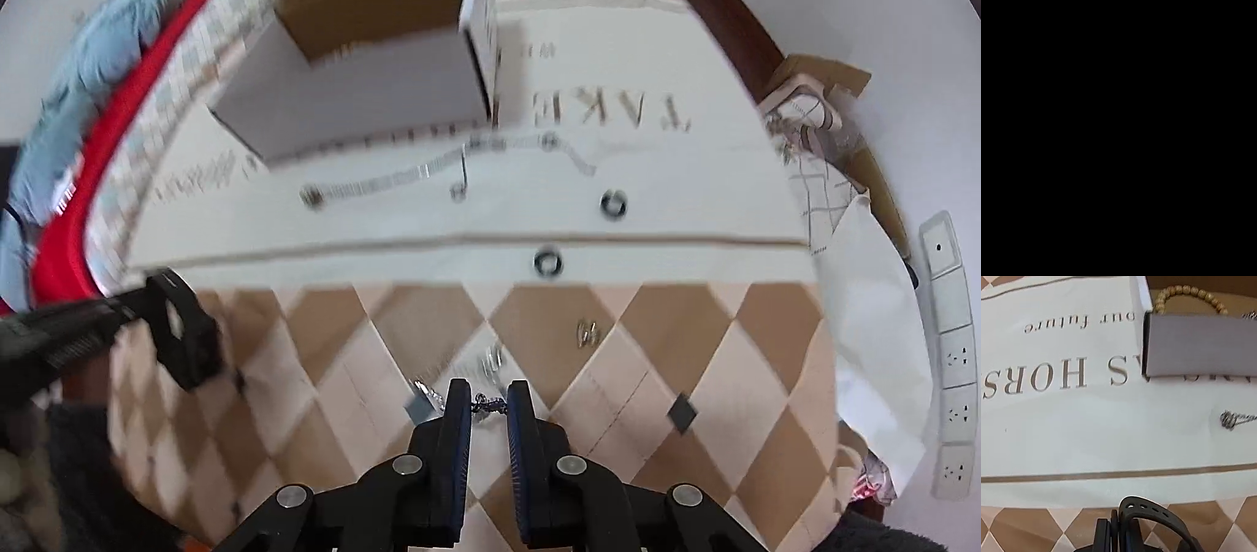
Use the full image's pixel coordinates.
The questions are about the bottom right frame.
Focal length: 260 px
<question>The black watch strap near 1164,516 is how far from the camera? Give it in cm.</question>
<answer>around 11.7 cm</answer>
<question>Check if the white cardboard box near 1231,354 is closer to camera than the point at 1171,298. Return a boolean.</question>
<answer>true</answer>
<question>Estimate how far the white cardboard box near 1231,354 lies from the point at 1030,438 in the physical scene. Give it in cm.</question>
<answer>around 16.5 cm</answer>
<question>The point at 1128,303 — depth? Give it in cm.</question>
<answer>around 24.4 cm</answer>
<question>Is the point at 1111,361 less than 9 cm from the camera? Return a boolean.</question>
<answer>false</answer>
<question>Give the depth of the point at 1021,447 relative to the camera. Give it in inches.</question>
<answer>around 7.3 in</answer>
